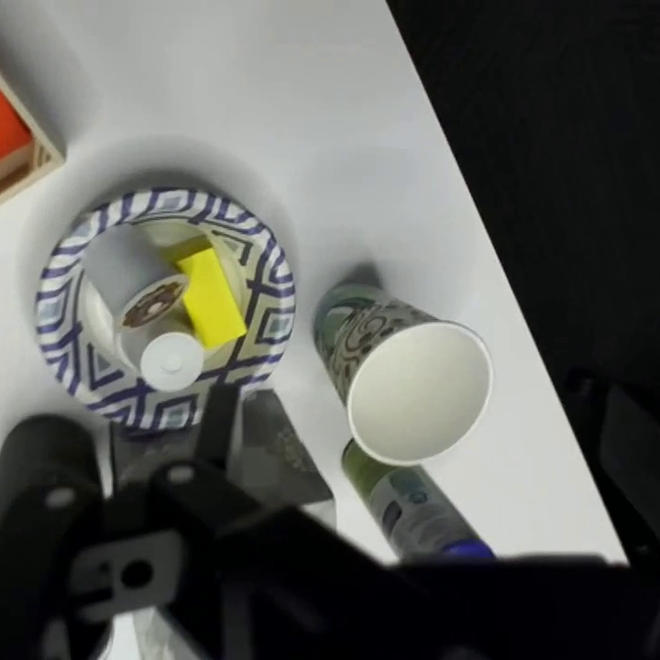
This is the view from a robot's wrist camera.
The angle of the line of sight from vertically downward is 30°.
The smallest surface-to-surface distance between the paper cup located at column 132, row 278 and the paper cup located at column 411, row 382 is 9.1 centimetres.
